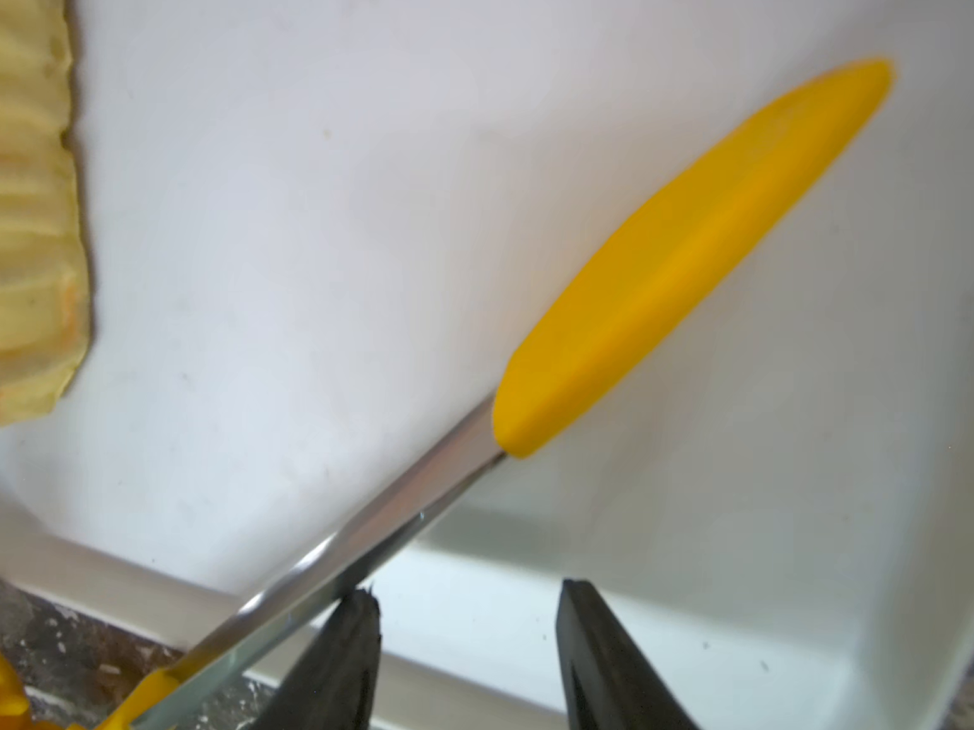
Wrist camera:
Input: Is the fingertip distance to the white tray seen at 363,165 shorter than 200 mm? Write 1 for yes and 0 for no.
Output: 1
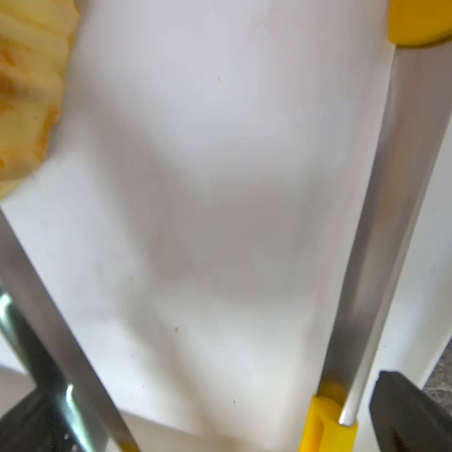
Input: Is the fingertip distance to the white tray seen at 183,217 shorter than 100 mm? Write 1 for yes and 0 for no.
Output: 1
